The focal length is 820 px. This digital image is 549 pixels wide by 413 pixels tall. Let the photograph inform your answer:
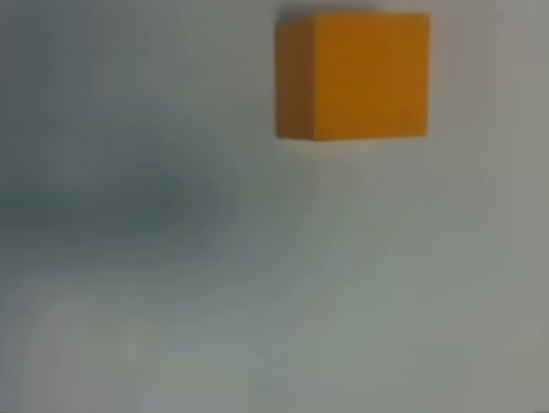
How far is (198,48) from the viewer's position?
11.49 inches

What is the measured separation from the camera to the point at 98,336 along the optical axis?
0.918ft

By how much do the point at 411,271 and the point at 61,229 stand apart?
0.434 feet

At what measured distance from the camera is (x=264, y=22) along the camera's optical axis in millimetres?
300

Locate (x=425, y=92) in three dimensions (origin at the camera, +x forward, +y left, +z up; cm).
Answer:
(28.1, -5.1, 3.8)

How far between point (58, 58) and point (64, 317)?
0.286ft

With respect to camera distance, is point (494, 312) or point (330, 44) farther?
point (494, 312)

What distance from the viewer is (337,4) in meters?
0.31

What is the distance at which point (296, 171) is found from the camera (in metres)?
0.30

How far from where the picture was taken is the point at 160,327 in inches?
11.28

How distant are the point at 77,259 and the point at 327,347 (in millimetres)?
98

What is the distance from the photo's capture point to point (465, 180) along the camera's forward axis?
0.32m

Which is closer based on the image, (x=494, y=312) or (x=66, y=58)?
(x=66, y=58)

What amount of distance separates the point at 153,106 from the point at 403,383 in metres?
0.14

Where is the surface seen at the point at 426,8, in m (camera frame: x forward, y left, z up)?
(0.319, -0.058, 0.075)

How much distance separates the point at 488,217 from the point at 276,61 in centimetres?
10.5

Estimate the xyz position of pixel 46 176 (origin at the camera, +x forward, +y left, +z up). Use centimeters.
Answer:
(27.5, 7.7, 1.0)

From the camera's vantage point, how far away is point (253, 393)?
0.30 meters

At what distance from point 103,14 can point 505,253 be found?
0.585 feet

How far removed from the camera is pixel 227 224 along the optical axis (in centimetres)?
29.4
